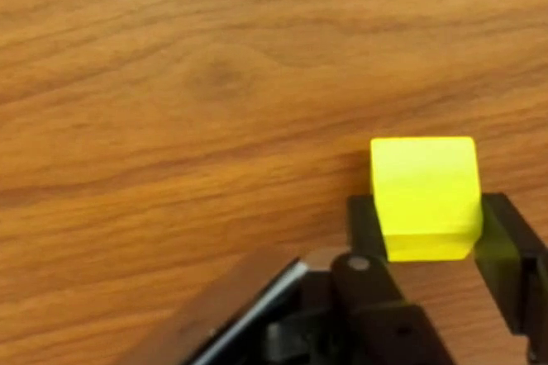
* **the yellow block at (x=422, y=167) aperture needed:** 29 millimeters
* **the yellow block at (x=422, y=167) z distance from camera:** 166 millimeters
